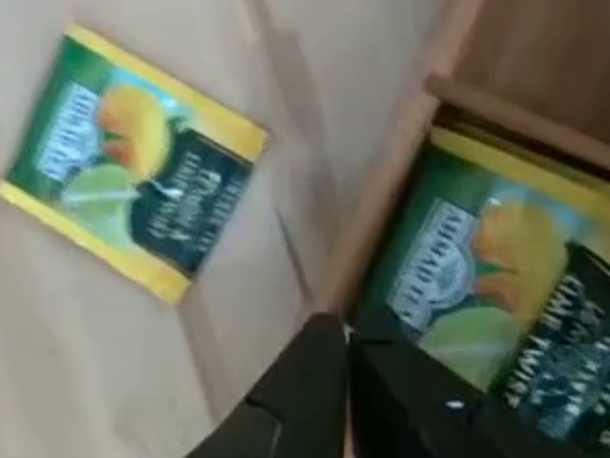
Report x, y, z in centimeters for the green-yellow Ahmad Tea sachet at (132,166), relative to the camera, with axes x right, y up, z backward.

(-5.1, 2.3, -21.7)

